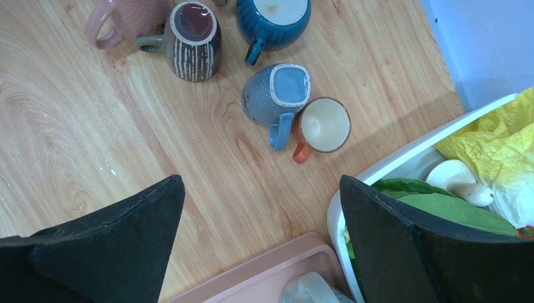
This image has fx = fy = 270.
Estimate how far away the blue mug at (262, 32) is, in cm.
31.4
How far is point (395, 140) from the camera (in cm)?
39.9
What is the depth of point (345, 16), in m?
0.379
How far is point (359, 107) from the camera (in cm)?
38.4
